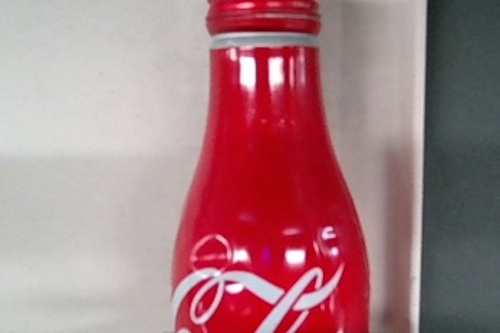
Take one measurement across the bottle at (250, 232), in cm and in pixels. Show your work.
Physical span ≈ 4.3 cm
Opposite edges: (178, 232), (361, 232)
Apparent span = 361 - 178 = 183 px
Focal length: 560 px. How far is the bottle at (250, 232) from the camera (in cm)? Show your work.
Depth = focal length · physical span / apparent span = 560 · 4.3 / 183 = 13.2 cm
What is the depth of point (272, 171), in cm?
12.3
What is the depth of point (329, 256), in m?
0.124
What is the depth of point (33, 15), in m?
0.171
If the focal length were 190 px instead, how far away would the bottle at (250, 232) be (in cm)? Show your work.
Depth = focal length · physical span / apparent span = 190 · 4.3 / 183 = 4.5 cm
